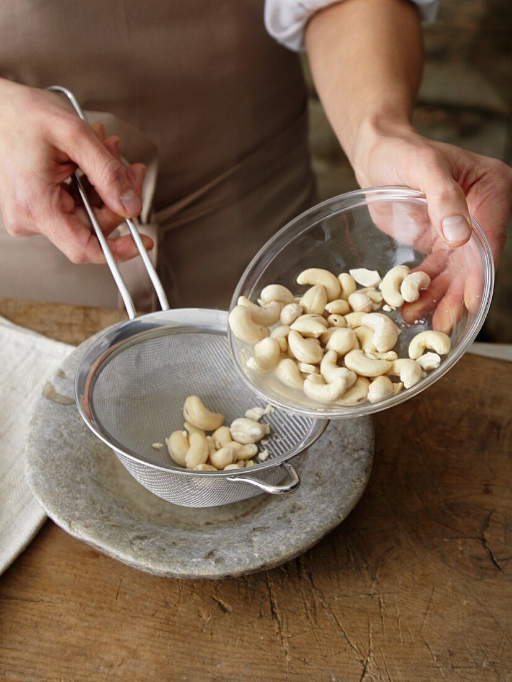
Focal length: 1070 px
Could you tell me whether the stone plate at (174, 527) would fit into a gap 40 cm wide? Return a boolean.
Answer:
true
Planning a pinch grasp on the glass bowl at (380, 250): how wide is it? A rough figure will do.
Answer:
16 cm
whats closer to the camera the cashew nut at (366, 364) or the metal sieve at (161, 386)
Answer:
the cashew nut
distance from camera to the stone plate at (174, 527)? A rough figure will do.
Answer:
65 cm
